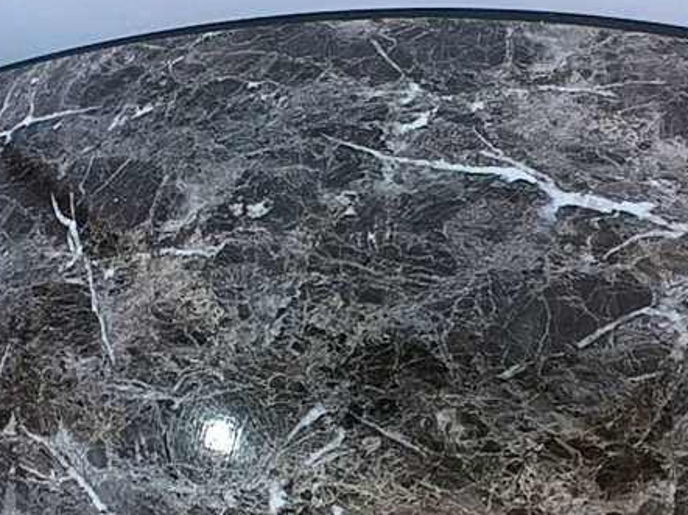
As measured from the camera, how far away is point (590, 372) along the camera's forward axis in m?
0.222

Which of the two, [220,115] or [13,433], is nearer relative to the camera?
[13,433]

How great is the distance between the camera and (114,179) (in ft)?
1.195

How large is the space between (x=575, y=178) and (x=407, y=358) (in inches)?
5.23

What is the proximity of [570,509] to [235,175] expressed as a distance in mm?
266

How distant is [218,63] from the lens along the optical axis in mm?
391

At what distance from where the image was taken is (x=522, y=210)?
267 mm

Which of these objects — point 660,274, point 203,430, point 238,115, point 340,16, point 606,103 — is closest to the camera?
point 660,274

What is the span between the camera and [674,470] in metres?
0.190

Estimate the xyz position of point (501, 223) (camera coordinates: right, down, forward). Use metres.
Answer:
(0.081, -0.018, 0.267)

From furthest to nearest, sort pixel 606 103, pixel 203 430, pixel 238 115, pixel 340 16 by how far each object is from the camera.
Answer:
1. pixel 340 16
2. pixel 238 115
3. pixel 606 103
4. pixel 203 430

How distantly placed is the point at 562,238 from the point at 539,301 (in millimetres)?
37

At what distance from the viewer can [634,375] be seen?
215 mm

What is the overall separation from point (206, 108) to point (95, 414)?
22.3 centimetres

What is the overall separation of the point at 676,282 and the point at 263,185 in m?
0.238

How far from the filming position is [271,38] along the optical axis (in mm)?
387

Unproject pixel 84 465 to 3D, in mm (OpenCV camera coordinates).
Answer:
(-151, 119, 268)

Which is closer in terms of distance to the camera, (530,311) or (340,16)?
(530,311)

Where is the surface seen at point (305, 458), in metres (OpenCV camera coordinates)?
(-0.018, 0.095, 0.240)

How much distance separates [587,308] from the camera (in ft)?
0.771

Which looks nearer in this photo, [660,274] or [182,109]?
[660,274]

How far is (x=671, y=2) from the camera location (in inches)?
11.94

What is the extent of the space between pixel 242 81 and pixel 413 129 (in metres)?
0.141
